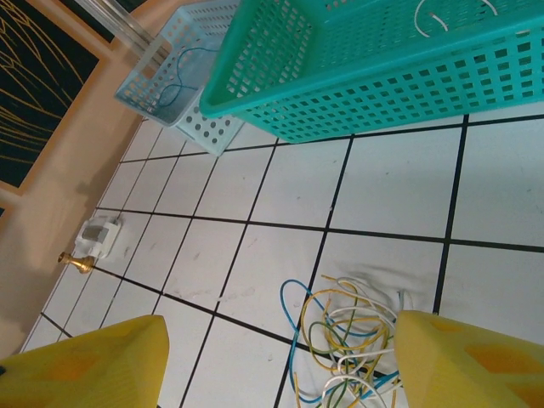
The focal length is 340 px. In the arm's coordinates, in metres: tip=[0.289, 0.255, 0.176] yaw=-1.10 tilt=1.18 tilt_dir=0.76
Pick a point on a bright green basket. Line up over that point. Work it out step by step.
Bright green basket: pixel (395, 74)
Where the gripper would land: (434, 393)
Offset right in the image ≈ 0.047 m (as if seen from straight overhead; perspective puts the point's pixel left of the landing spot)
Offset up in the image ≈ 0.177 m
Image right, in the arm's axes = (cos(yaw), sin(yaw)) = (cos(-1.10), sin(-1.10)) = (0.454, -0.891)
Image up, in the arm's axes = (-sin(yaw), cos(yaw)) = (0.891, 0.454)
Move = offset right × image right + offset up × image up = 0.047 × (0.454, -0.891) + 0.177 × (0.891, 0.454) = (0.179, 0.038) m
Target = tip + move = (0.289, 0.255) + (0.179, 0.038) = (0.468, 0.293) m
Length of the move = √(0.179² + 0.038²) = 0.183 m
Lined up before the move (within 0.02 m)? 0.183 ≥ 0.02, so no
